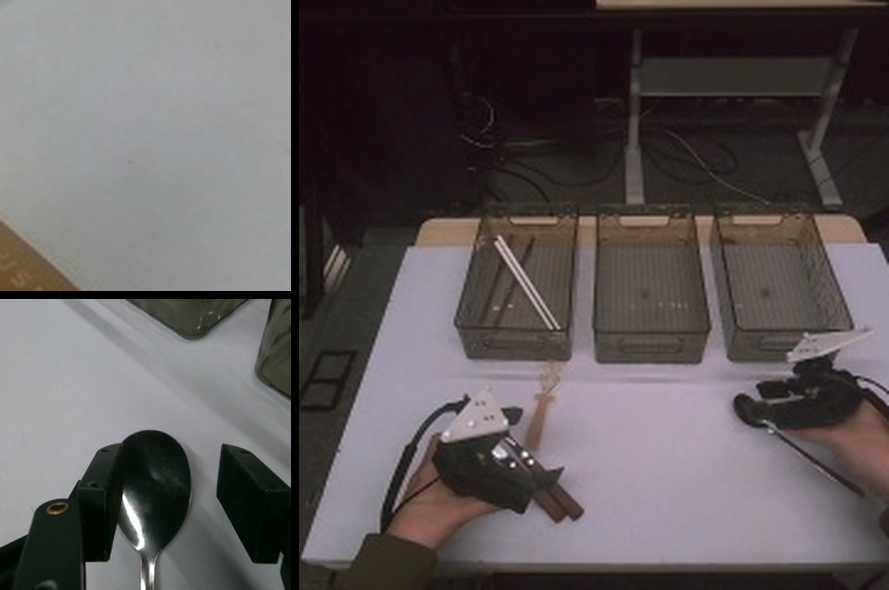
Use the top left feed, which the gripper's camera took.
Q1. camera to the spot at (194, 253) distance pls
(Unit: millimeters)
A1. approximately 150 millimeters

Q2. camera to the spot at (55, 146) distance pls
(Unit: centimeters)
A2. approximately 16.7 centimeters

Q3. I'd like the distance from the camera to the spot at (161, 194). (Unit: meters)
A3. approximately 0.160 meters

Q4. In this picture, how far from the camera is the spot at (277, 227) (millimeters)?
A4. approximately 155 millimeters

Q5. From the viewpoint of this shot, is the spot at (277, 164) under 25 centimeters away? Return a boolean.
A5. true

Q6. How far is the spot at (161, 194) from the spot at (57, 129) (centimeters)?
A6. approximately 3.4 centimeters

